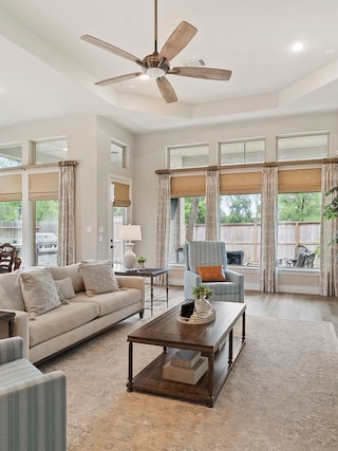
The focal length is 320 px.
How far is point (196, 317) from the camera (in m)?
2.875
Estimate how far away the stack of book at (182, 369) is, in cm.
260.9
